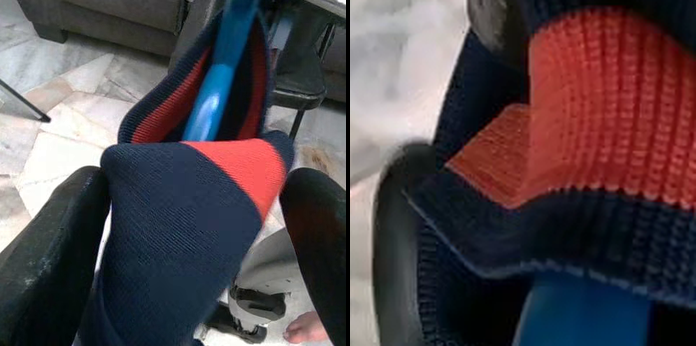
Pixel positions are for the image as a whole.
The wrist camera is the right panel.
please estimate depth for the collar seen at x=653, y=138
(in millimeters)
About 56 mm from the camera.
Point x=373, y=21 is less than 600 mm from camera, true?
no
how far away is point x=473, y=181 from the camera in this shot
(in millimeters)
Somewhere near 72 mm.
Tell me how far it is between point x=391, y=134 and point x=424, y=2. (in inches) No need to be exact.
Estimated: 8 in.
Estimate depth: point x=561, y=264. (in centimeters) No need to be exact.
6 cm or so.
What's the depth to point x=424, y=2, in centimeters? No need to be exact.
The camera is 88 cm from point x=424, y=2.
